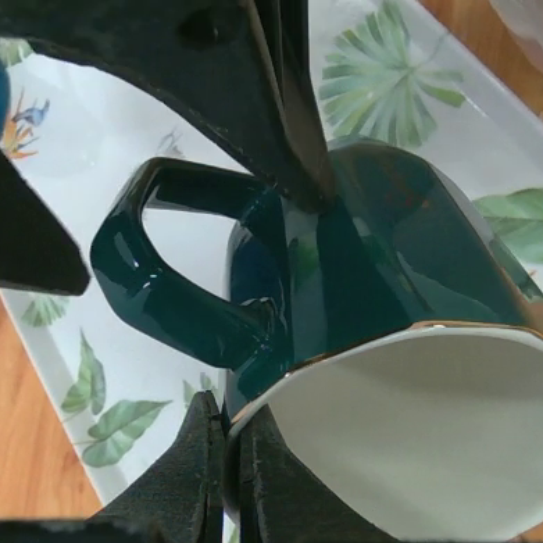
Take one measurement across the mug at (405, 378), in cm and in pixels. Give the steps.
Actual span ≈ 11.8 cm
Edges: (208, 166), (539, 522)
Apparent span = √((539 - 208)² + (522 - 166)²) = 486 px
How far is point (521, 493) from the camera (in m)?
0.145
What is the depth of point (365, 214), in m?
0.131
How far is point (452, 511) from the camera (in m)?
0.154
